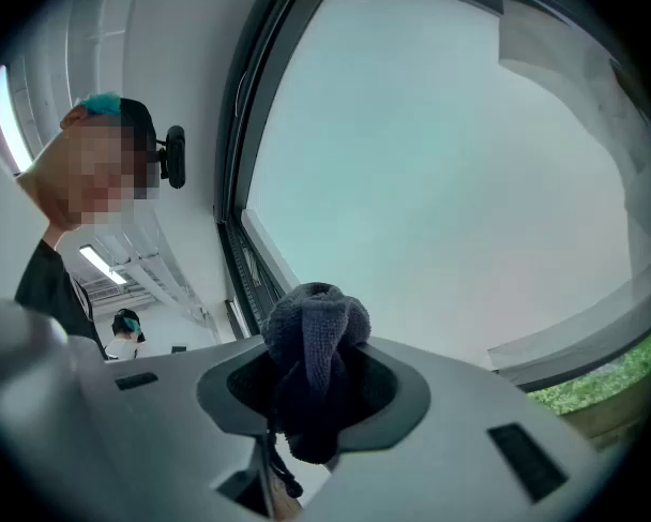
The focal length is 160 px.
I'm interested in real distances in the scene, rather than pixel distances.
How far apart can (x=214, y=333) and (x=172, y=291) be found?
1.705 m

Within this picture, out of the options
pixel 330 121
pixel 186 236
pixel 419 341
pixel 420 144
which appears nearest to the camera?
pixel 420 144

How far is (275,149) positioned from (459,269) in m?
0.472

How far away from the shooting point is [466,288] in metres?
0.194

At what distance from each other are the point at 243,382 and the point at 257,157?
543 millimetres

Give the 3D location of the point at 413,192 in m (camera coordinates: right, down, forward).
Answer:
(0.126, -0.096, 0.204)

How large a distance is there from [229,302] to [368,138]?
2.175 metres

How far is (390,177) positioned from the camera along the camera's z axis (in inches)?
8.60

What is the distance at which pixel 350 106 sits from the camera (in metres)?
0.205

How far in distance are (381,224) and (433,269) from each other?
0.354ft

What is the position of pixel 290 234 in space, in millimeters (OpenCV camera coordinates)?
(-99, -76, 451)

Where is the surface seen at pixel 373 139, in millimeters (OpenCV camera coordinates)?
(75, -186, 210)

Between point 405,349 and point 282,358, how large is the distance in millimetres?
66

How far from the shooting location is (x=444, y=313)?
22.8cm

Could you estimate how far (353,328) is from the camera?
8.4 cm

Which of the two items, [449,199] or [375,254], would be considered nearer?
[449,199]

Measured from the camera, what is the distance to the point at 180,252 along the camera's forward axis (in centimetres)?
73.1

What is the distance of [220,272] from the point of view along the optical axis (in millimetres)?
1140

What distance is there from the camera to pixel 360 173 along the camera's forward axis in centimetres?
24.8

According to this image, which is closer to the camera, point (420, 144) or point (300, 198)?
point (420, 144)

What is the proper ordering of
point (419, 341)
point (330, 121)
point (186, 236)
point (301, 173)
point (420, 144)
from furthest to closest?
1. point (186, 236)
2. point (301, 173)
3. point (419, 341)
4. point (330, 121)
5. point (420, 144)

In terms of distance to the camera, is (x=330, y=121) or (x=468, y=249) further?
(x=330, y=121)

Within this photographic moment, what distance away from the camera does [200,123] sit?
30.6 cm
